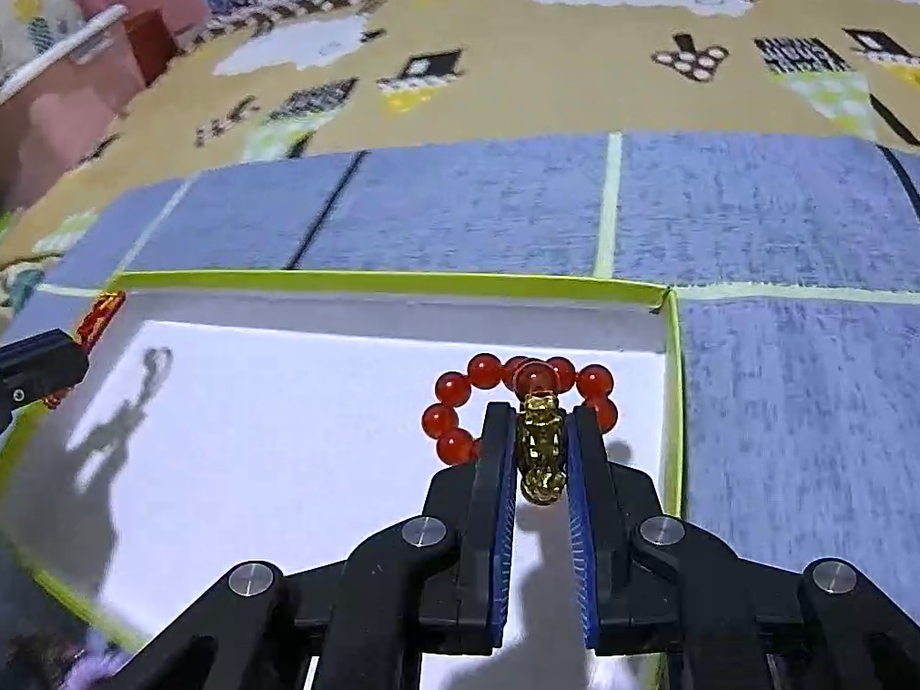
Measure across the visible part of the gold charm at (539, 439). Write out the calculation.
Real span ≈ 2.6 cm
Edge pixels: (537, 391), (543, 505)
Span in pixels = √((543 - 537)² + (505 - 391)²) = 114 px
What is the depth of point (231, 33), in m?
0.96
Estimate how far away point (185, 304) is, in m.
0.24
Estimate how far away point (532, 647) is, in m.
0.13
